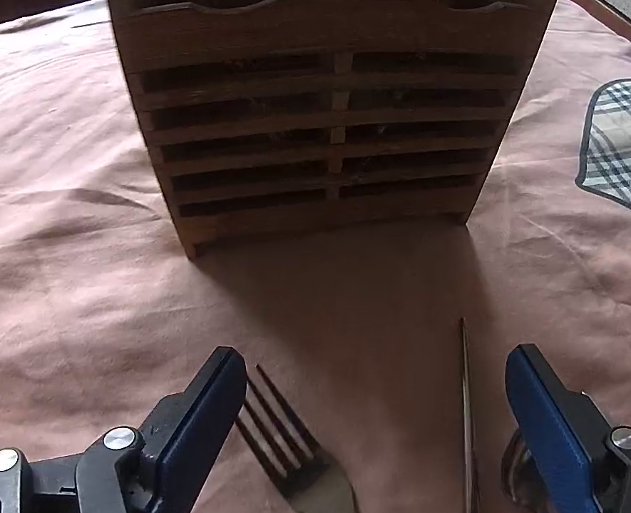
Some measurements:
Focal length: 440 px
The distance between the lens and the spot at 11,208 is 20.9 cm.
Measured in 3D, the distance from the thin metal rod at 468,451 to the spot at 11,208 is 25.9 cm.
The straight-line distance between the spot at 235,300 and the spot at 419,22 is 12.9 cm.
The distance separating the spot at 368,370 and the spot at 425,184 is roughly 8.5 cm.
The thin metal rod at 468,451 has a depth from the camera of 14.5 cm.
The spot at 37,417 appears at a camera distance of 14.6 cm.
